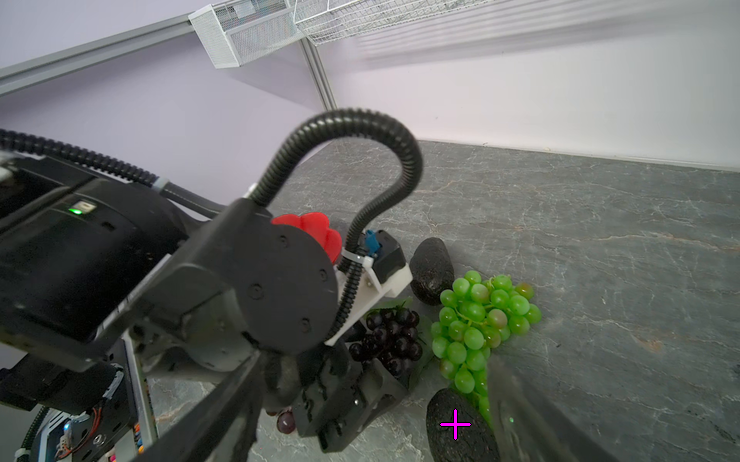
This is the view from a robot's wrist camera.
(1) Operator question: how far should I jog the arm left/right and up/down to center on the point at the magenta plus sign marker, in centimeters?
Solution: Right by 6.7 centimetres; down by 14.0 centimetres
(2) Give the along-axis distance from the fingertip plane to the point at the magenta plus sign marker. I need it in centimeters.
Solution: Approximately 5.4 centimetres
